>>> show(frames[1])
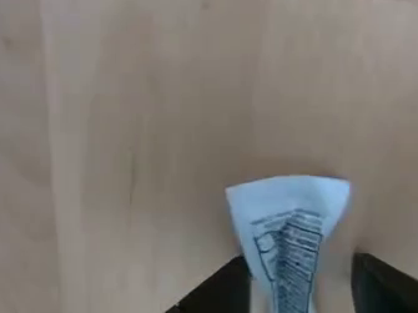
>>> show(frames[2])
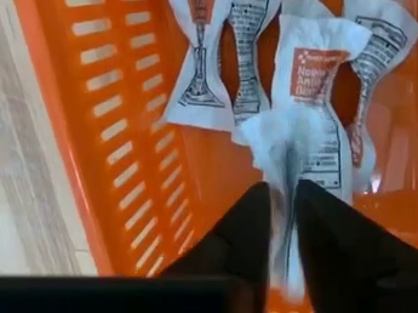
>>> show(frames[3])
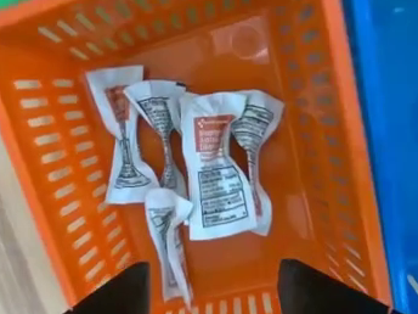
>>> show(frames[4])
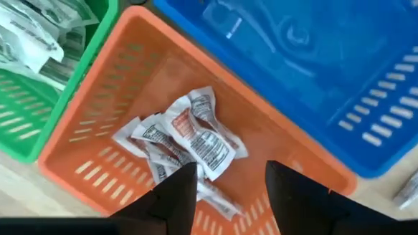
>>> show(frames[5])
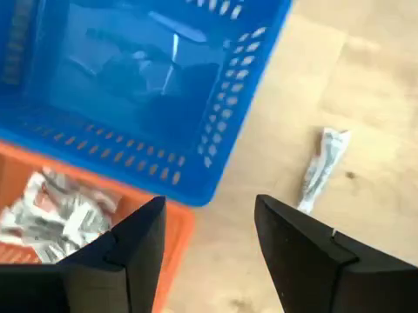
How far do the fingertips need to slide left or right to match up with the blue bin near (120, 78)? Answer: left by 5.0 cm
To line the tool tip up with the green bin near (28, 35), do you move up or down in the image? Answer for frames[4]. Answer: up
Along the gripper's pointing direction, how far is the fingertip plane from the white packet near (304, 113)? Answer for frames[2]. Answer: 2.0 cm
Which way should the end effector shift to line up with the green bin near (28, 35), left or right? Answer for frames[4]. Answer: left
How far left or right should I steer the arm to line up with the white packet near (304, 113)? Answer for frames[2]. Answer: right by 0.9 cm
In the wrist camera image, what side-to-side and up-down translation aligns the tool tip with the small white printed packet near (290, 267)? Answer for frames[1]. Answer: left by 0.3 cm and up by 0.3 cm
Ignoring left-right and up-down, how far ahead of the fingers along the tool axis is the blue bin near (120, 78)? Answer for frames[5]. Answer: 9.5 cm
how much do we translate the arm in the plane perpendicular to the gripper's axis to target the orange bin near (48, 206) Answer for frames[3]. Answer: left by 5.6 cm and up by 0.6 cm
